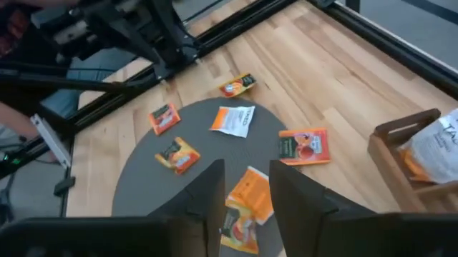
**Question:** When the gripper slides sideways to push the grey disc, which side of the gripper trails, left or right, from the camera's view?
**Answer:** Right.

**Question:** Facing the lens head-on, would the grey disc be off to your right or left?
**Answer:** Right.

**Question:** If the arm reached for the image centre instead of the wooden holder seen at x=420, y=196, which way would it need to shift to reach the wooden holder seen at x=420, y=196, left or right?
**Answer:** Right.

